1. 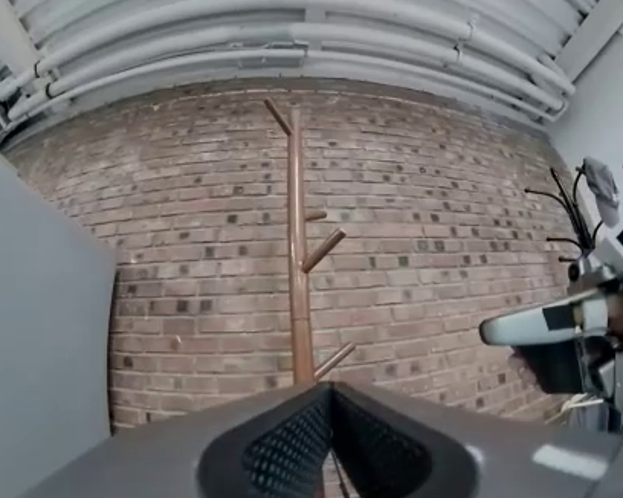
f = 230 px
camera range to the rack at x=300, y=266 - 0.371 metres
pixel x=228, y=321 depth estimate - 0.654 metres
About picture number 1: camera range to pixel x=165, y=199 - 0.809 metres
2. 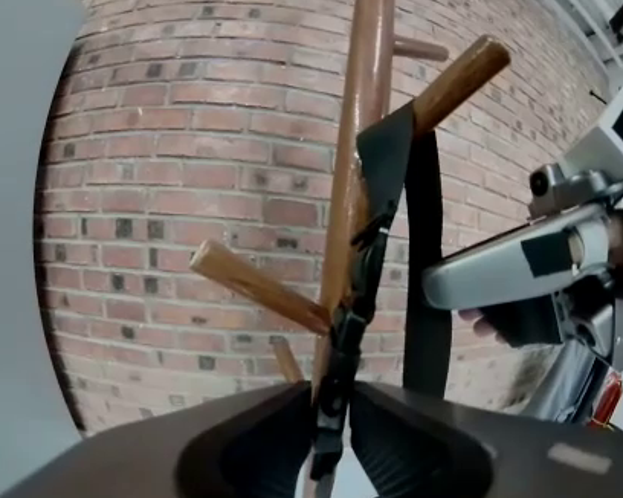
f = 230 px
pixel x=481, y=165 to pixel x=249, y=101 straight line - 0.605 metres
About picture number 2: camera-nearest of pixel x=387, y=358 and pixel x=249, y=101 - Pixel x=249, y=101
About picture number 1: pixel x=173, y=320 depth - 0.648 metres
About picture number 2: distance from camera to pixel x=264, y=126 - 0.452 metres
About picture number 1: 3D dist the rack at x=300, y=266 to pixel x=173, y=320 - 0.533 metres
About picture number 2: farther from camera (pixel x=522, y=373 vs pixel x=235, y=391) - Pixel x=522, y=373
